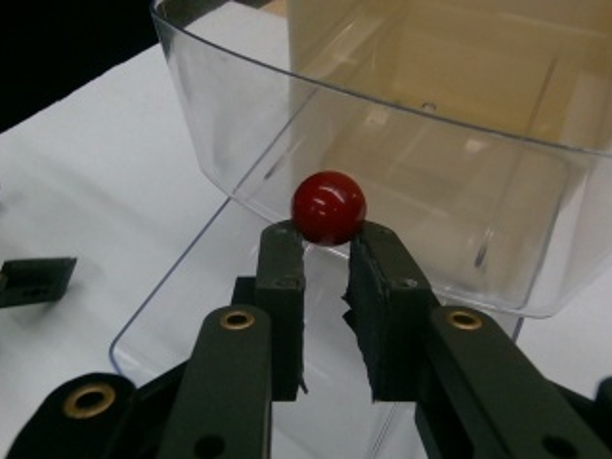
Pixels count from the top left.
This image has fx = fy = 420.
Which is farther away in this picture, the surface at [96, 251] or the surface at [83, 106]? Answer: The surface at [83, 106] is the farther one.
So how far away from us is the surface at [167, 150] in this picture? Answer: Close to 12.1 inches.
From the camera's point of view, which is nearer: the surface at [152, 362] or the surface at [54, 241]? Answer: The surface at [152, 362] is the nearer one.
